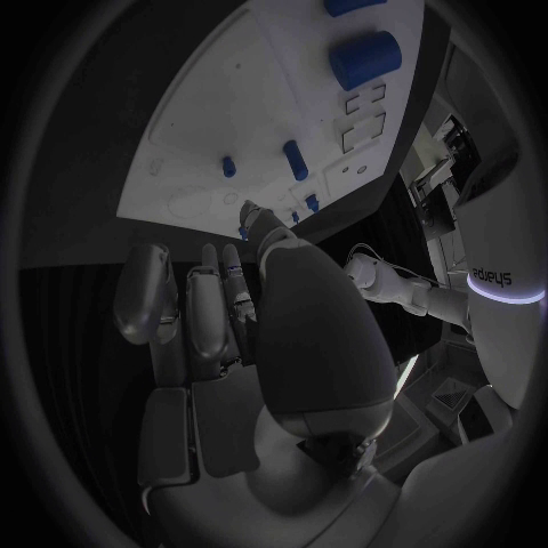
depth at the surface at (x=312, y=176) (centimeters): 24
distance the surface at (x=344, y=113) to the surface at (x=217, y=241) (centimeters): 31
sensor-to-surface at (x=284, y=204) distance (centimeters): 30
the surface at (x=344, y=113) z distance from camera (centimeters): 13
